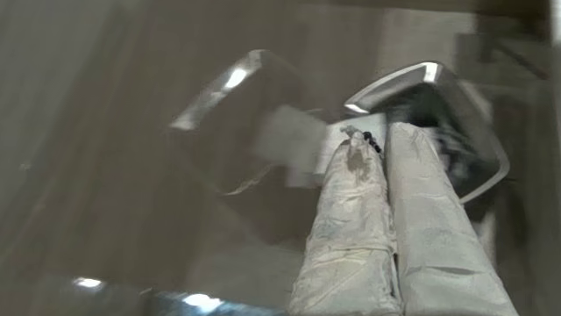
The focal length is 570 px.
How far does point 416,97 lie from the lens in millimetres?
862

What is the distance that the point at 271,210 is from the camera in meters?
0.595

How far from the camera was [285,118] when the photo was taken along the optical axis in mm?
626

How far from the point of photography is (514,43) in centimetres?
116.9

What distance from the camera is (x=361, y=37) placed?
93.6cm

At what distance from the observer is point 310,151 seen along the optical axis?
702mm

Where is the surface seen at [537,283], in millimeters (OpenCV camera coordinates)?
(452, 219, 953)

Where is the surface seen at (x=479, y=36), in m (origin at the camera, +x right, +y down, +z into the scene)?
(0.429, -0.261, 1.198)

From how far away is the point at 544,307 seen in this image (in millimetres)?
933

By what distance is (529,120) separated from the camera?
108.3 centimetres

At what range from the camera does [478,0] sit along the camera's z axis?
1131 millimetres

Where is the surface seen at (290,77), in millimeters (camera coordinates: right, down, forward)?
(13, -88, 632)
